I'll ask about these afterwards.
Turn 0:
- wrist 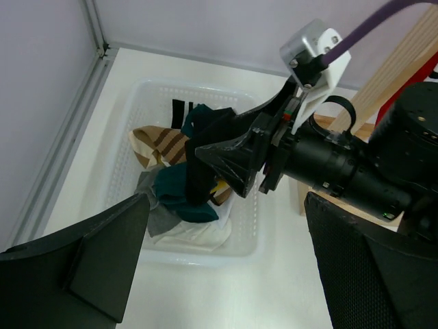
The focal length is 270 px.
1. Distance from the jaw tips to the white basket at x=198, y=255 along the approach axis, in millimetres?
69 mm
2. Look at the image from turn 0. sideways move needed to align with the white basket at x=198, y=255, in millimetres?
left by 36 mm
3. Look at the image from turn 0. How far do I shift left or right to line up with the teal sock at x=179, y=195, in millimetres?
left by 76 mm
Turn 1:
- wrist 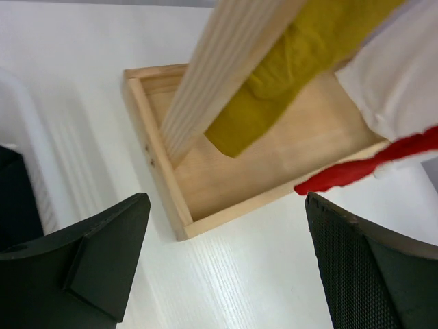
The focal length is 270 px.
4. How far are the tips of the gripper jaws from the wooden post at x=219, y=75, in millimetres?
98 mm
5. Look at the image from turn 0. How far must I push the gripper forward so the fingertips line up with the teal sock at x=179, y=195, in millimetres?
172 mm
